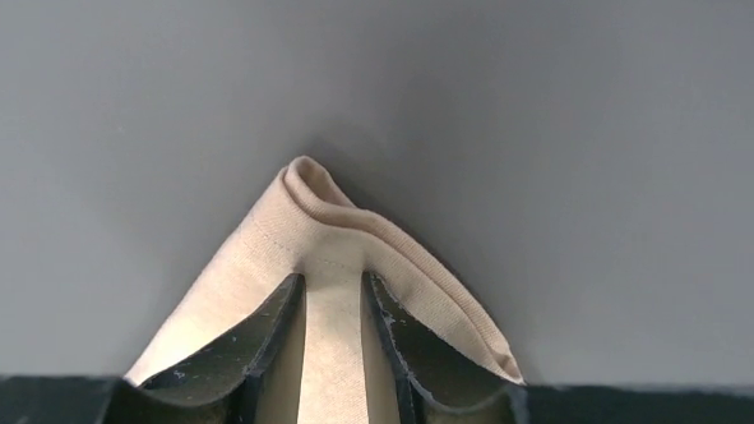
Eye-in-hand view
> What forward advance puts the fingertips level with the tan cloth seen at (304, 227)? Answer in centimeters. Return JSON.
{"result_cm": 0.8}
